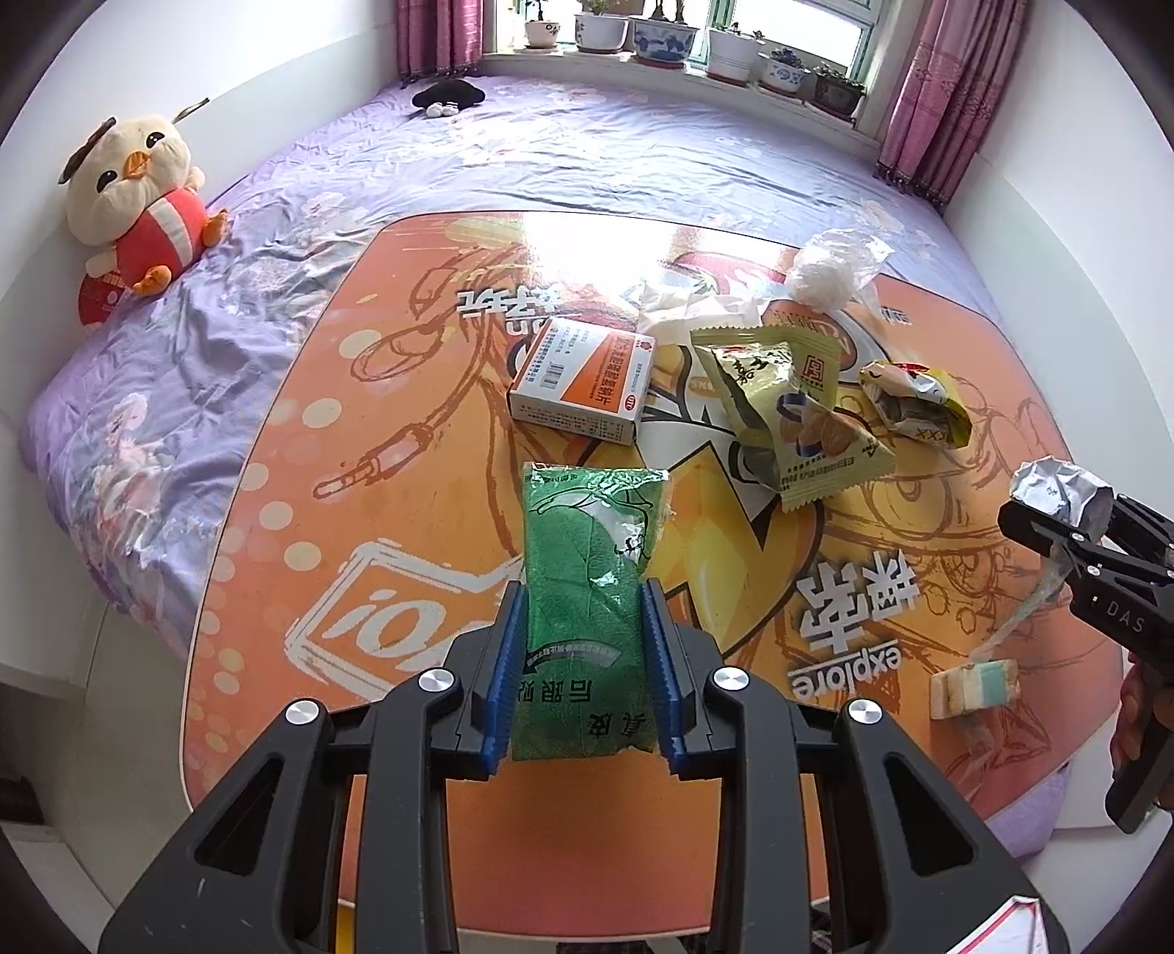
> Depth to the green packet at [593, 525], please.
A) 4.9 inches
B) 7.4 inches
A) 4.9 inches
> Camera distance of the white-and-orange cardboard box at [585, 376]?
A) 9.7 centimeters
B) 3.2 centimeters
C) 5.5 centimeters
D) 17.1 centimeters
D) 17.1 centimeters
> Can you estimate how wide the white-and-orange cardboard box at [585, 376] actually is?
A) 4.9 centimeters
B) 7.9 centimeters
A) 4.9 centimeters
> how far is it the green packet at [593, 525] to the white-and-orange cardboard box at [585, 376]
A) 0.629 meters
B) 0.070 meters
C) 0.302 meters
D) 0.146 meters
B) 0.070 meters
